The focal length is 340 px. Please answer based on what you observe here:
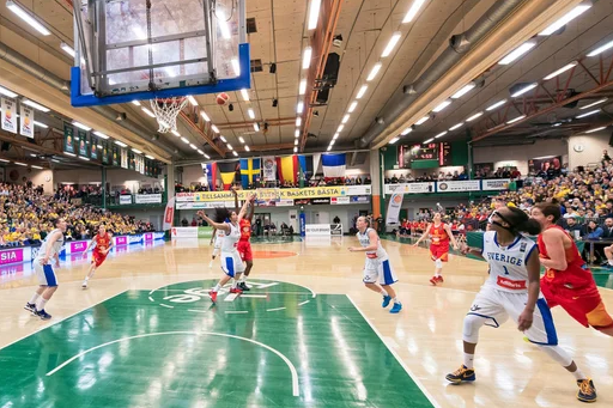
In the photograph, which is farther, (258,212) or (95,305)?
(258,212)

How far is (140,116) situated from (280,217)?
1587cm

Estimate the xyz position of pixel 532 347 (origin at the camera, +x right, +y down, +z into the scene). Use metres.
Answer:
(2.97, 1.89, 4.60)

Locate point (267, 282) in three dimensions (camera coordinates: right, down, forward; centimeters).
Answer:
(-104, 209, 904)

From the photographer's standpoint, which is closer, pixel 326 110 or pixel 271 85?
pixel 271 85

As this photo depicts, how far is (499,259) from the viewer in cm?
337

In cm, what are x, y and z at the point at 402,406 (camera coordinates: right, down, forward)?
(89, 188, 324)

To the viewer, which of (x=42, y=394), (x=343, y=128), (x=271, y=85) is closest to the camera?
(x=42, y=394)

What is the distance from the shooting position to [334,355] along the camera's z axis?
14.4ft

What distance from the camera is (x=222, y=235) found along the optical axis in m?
7.35

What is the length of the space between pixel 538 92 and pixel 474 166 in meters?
12.2

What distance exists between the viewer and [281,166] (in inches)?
1091

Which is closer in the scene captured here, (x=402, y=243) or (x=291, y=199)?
(x=402, y=243)

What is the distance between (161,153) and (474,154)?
26.9 meters

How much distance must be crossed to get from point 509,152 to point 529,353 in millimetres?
29401

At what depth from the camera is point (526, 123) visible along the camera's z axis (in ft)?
78.1

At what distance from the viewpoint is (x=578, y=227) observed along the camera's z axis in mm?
11637

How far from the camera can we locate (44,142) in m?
24.6

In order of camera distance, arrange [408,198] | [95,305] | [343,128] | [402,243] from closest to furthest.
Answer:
[95,305]
[402,243]
[343,128]
[408,198]

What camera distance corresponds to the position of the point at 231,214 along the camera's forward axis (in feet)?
23.7

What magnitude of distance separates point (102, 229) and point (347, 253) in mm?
9892

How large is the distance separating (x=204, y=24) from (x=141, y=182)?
107 feet

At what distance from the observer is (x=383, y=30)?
11293 millimetres
